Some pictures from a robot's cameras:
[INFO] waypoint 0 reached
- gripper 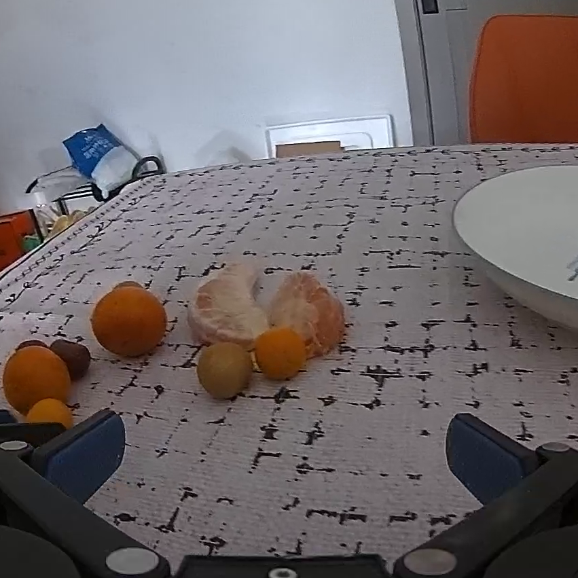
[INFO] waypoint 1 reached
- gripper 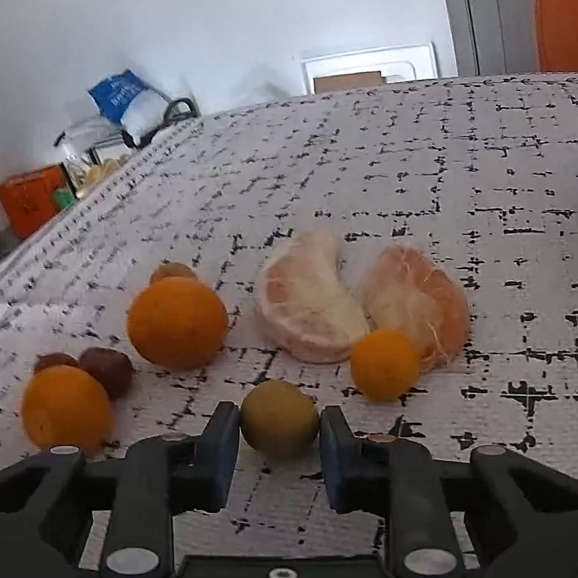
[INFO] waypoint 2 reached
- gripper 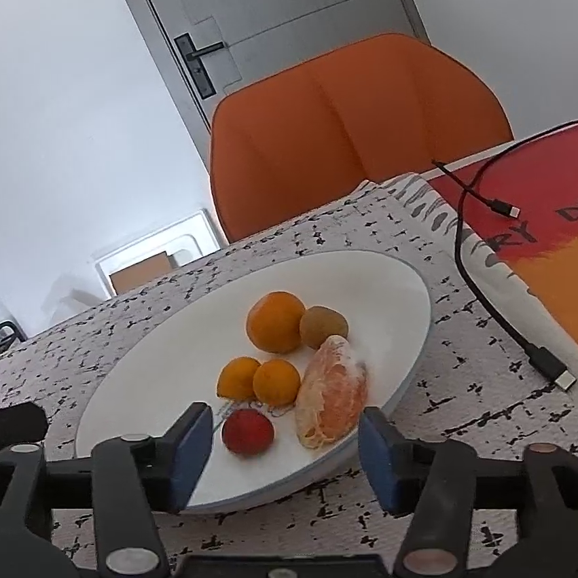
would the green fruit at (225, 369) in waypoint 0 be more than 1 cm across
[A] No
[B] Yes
B
